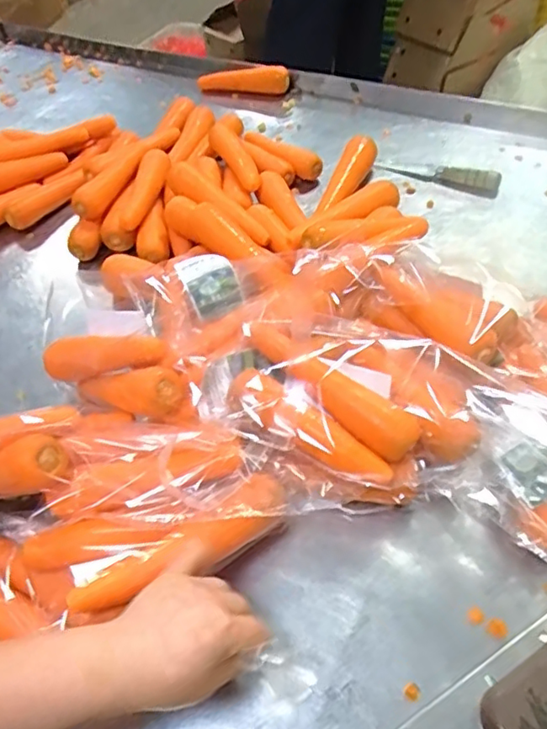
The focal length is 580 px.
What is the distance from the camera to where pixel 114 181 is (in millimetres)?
896

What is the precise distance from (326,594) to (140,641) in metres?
0.198

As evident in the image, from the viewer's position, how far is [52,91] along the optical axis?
1.297 meters

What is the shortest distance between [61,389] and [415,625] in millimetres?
464

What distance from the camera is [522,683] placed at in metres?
0.210

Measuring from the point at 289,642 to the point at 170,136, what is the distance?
2.778 ft

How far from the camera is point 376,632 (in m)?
0.498

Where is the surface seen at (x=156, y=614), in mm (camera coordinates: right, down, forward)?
(-83, 177, 408)

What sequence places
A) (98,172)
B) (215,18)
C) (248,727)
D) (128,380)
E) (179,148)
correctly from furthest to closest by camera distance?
1. (215,18)
2. (179,148)
3. (98,172)
4. (128,380)
5. (248,727)

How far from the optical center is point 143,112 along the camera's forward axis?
122.4cm

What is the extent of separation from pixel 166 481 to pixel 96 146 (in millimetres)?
738

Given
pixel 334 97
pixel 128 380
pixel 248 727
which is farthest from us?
pixel 334 97

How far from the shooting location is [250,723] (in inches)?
18.15

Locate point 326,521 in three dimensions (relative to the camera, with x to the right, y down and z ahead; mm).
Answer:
(53, 154, 568)

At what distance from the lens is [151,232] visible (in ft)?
2.717

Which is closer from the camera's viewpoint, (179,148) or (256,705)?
(256,705)

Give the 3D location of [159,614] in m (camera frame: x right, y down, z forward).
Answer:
(-0.081, 0.177, 0.409)

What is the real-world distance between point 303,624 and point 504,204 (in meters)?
0.674

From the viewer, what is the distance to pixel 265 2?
208.4 cm

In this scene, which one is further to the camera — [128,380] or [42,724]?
[128,380]

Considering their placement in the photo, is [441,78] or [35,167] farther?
[441,78]

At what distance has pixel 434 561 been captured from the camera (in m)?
0.538

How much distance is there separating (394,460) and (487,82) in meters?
2.062
